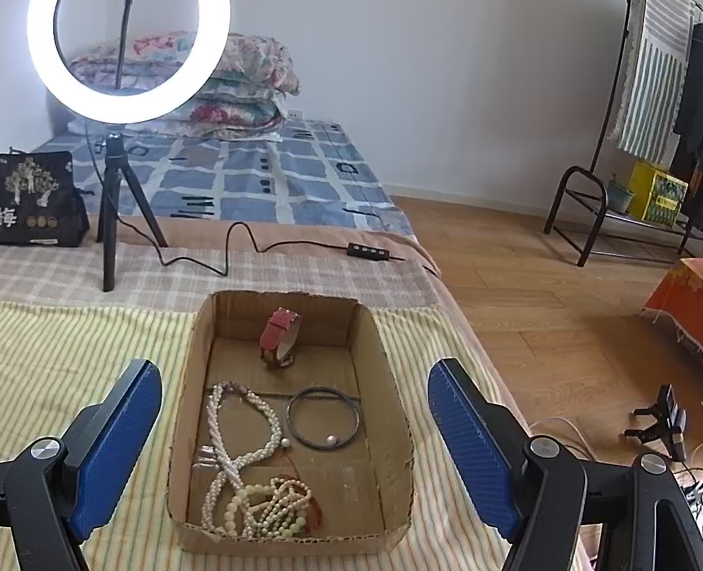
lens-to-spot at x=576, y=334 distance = 1.20 meters
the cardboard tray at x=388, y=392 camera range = 0.36 meters
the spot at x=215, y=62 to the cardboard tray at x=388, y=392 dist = 0.39 meters
